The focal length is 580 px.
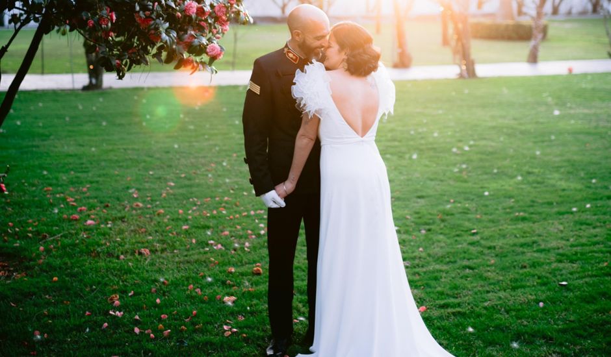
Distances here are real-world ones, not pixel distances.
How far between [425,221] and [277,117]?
3.56m

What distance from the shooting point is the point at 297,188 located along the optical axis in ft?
12.2

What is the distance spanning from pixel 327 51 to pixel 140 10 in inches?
49.3

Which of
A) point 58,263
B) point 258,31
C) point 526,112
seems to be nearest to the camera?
point 58,263

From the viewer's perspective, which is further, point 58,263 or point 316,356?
point 58,263

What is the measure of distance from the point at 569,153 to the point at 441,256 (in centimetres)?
487

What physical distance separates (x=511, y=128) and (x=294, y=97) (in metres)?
8.92

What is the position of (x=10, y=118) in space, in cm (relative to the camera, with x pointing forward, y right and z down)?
(1238, -627, -128)

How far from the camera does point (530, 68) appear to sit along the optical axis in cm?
2134

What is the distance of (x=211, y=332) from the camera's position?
431cm

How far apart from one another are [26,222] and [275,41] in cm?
2771

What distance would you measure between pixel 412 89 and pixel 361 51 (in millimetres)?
13700

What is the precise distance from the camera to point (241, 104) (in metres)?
14.5

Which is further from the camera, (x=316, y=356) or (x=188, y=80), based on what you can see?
(x=188, y=80)

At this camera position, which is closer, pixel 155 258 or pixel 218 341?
pixel 218 341

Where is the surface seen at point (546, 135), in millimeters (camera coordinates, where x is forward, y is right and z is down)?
(10641, 4400, -778)

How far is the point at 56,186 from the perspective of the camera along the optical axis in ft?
26.0

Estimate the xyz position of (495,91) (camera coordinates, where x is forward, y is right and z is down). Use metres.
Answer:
(15.80, 5.16, -2.35)

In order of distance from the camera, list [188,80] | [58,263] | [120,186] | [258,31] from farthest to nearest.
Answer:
[258,31] > [188,80] > [120,186] > [58,263]

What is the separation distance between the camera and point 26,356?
3.96 meters

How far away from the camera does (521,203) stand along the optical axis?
23.7 feet

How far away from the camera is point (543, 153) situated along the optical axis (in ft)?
31.2

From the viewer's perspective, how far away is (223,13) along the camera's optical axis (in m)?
3.99
